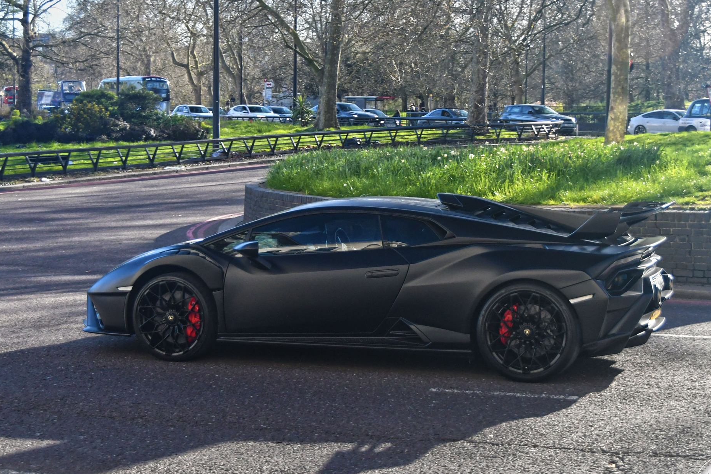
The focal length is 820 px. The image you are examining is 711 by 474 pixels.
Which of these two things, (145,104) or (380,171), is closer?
(380,171)

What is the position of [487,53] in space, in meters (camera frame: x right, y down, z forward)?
(4.18, -5.81, 25.76)

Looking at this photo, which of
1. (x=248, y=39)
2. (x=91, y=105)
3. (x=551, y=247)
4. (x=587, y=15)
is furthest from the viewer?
(x=248, y=39)

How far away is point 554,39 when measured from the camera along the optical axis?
4921 cm

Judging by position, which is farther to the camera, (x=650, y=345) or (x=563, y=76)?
(x=563, y=76)

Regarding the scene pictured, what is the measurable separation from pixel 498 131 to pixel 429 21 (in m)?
22.8

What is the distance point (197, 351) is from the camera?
21.8ft

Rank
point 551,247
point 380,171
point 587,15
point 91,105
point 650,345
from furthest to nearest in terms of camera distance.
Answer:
point 91,105
point 587,15
point 380,171
point 650,345
point 551,247

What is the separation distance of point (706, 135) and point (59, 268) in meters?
14.3

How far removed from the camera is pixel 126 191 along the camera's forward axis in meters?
22.9

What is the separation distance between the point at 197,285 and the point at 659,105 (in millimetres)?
61157

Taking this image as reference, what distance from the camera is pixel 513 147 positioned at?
576 inches

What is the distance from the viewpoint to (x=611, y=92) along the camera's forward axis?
66.6 feet

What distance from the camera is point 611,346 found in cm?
591

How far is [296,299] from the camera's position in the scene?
640 centimetres

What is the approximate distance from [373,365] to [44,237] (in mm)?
10098

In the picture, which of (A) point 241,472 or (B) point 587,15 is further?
(B) point 587,15

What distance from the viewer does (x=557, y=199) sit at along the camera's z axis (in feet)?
38.1

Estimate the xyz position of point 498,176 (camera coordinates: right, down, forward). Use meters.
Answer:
(2.21, -0.94, 12.63)

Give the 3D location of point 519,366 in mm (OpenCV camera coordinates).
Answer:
(1196, 943, 6009)

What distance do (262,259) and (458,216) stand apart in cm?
158

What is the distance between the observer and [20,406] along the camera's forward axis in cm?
567

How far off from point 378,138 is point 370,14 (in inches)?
858
